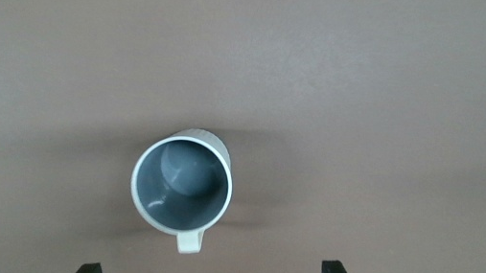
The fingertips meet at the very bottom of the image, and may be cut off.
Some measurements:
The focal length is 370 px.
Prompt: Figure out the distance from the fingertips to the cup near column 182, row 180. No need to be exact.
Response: 10 inches.

